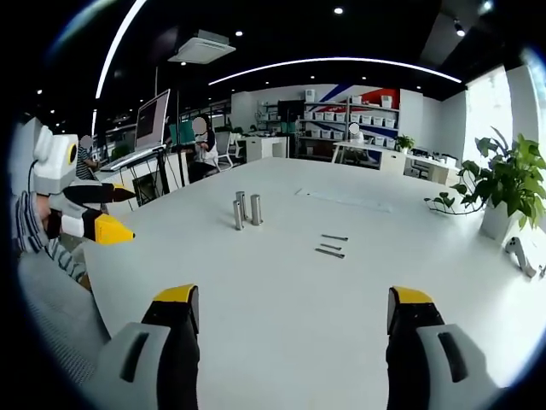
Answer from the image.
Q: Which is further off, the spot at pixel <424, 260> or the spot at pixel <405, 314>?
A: The spot at pixel <424, 260>, I'd say.
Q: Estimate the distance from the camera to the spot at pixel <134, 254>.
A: Around 26.2 cm.
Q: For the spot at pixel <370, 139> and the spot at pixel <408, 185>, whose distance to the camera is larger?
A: That's the spot at pixel <370, 139>.
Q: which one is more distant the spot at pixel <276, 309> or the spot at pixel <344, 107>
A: My answer is the spot at pixel <344, 107>.
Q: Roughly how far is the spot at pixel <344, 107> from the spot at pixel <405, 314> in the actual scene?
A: 563.7 cm or so.
